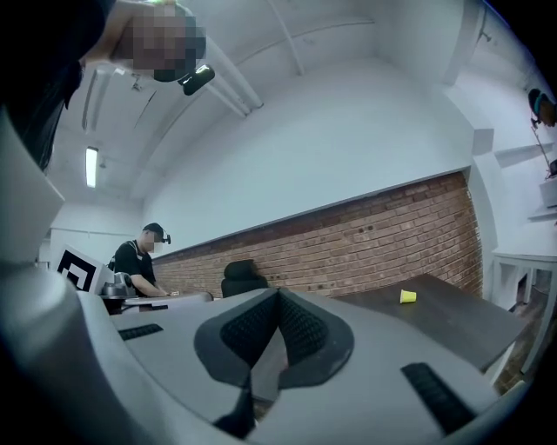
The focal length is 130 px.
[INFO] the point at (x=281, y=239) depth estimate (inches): 40.8
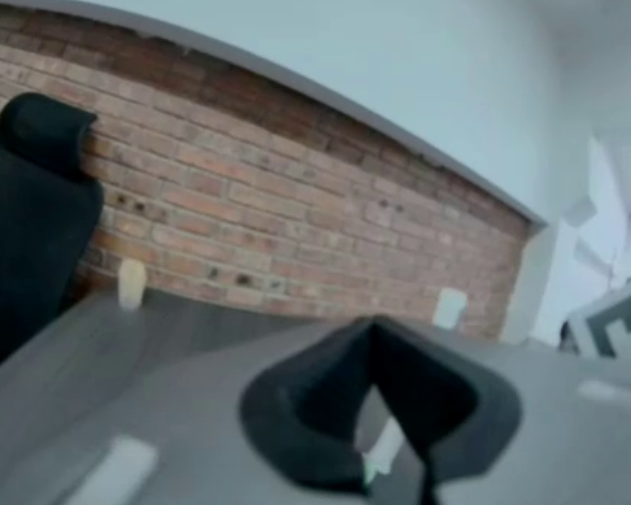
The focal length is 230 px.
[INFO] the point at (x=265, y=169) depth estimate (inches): 24.5
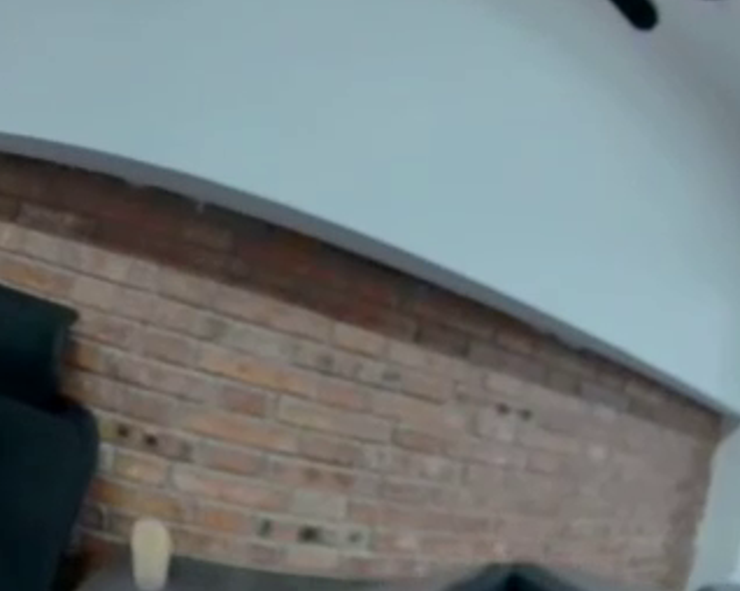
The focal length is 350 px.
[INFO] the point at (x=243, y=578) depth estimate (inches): 20.4
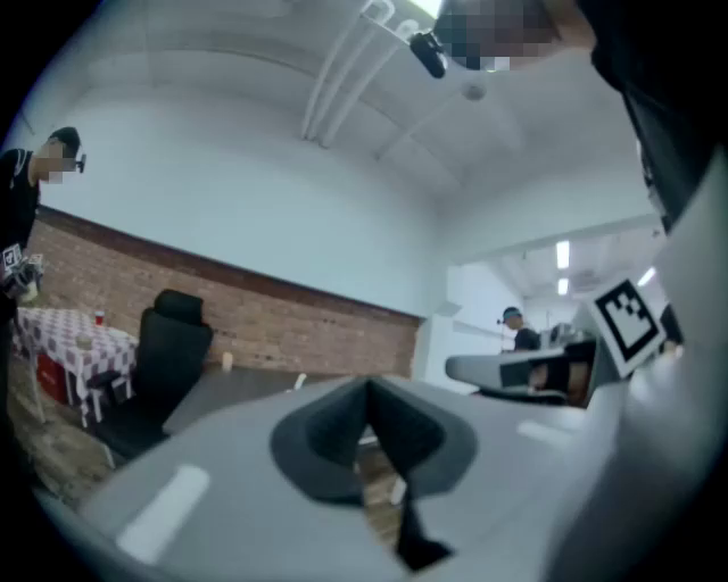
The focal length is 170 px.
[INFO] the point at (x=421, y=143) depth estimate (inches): 56.2
